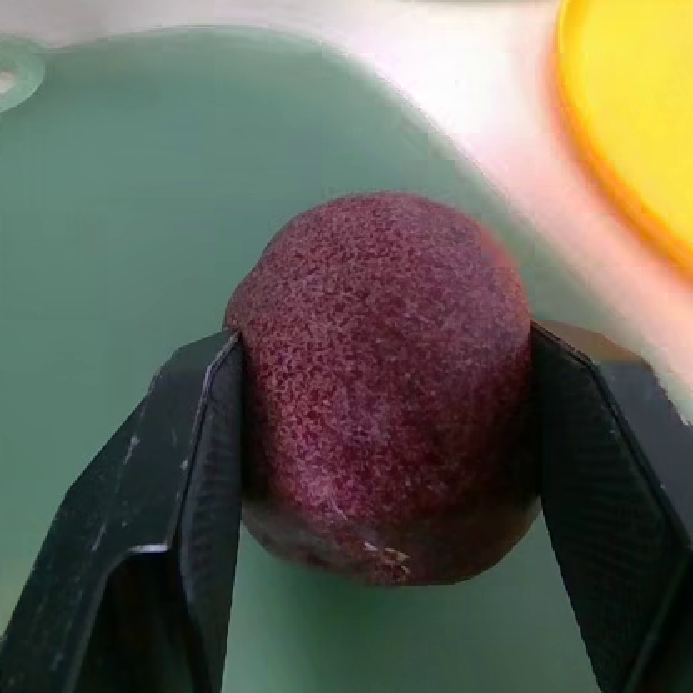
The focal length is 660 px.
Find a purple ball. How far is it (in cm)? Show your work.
Location: (382, 378)
Edges: (245, 392), (528, 385)
Apparent span = √((528 − 245)² + (392 − 385)²) = 283 px
True span ≈ 3.8 cm
Depth = focal length × true span / apparent span = 660 × 3.8 / 283 = 8.9 cm
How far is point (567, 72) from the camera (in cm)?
20.4
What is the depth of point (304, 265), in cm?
9.5
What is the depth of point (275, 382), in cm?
8.8
